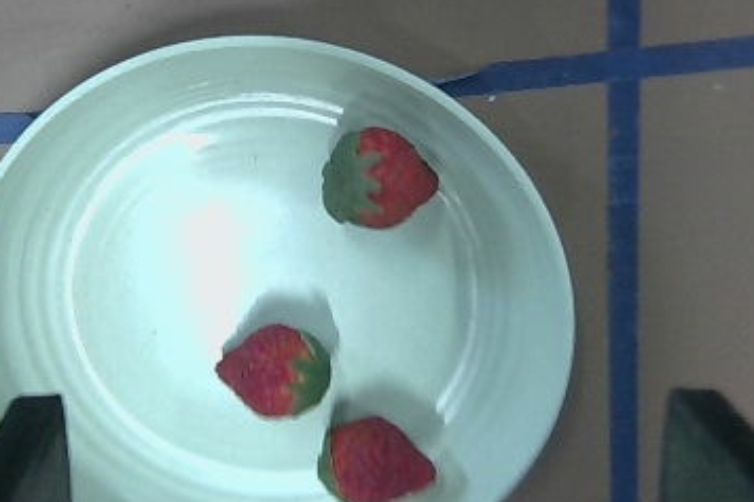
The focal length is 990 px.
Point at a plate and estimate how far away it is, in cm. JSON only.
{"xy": [151, 225], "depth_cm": 32.8}
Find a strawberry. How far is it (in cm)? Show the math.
Position in the image: (375, 174)
Edges: (337, 146), (408, 216)
Span in the image = √((408 − 337)² + (216 − 146)²) = 100 px
Real span ≈ 2.9 cm
Depth = focal length × real span ÷ span in the image = 990 × 2.9 ÷ 100 = 28.7 cm
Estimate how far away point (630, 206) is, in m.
0.320
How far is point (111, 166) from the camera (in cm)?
32.0
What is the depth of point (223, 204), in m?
0.324
